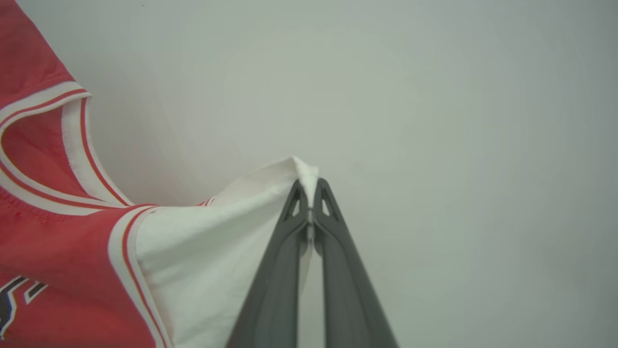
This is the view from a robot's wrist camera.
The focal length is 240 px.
### Find a wall. Give the pixel, then the depth in cm. If something is missing from the image, reply 'skip'.
(483, 120), 28.5 centimetres

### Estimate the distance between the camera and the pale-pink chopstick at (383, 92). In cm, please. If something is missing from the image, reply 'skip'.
skip

### What depth would a depth sensor at the camera report for pixel (236, 42)? In cm, please.
29.5 centimetres

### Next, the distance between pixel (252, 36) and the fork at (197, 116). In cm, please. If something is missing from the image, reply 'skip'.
skip

